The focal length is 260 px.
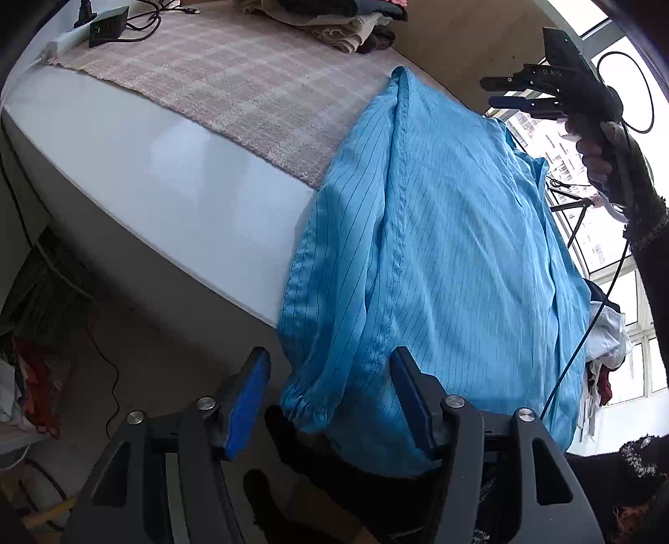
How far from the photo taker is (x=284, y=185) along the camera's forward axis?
168mm

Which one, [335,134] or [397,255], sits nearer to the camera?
[397,255]

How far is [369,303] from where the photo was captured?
12.6 cm

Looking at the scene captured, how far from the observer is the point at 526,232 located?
246mm

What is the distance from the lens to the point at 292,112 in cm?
19.7

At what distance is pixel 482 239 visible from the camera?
19.6cm

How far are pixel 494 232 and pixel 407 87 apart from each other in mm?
212

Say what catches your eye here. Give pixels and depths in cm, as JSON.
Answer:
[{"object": "blue shirt", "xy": [452, 250], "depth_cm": 17.4}, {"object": "gathered sleeve cuff", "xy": [305, 408], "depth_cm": 10.9}]

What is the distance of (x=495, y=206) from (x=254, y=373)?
0.901ft

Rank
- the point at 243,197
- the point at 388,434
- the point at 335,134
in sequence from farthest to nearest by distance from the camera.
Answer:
the point at 335,134, the point at 243,197, the point at 388,434

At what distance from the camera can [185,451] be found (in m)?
0.049

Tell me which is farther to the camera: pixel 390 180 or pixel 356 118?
pixel 356 118

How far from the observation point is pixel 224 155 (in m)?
0.154

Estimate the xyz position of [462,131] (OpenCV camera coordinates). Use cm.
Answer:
(17.7, -20.2, 27.3)

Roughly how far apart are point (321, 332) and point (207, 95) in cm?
21.7

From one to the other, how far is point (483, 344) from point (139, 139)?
11.51 inches

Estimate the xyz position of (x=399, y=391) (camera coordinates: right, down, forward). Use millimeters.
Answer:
(28, 47, 98)

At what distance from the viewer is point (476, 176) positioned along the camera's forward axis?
0.771 feet
